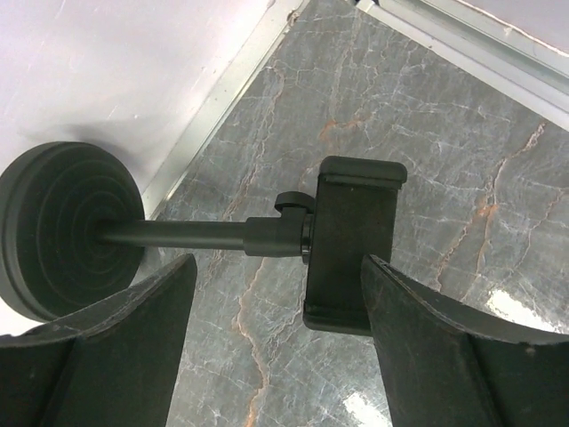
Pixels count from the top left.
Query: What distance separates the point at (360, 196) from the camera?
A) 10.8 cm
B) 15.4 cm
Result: B
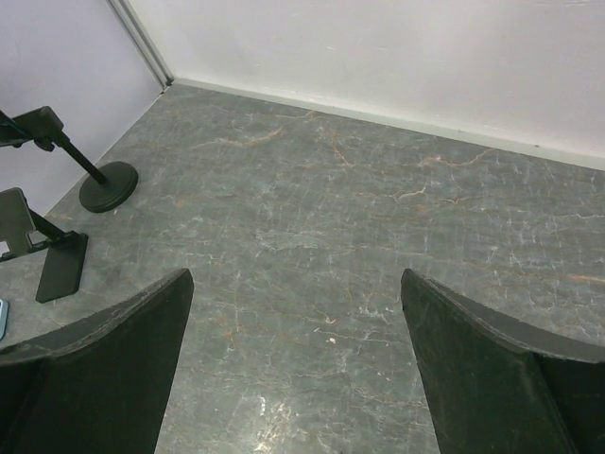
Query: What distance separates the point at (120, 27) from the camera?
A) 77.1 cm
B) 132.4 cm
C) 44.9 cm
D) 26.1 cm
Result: A
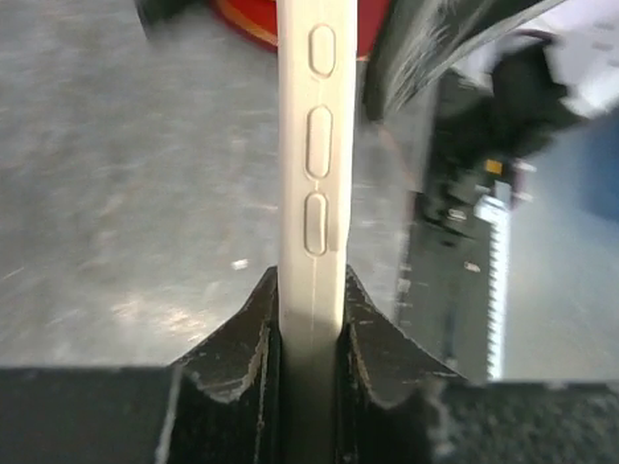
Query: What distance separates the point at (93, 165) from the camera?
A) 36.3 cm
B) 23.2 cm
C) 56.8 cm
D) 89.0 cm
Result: A
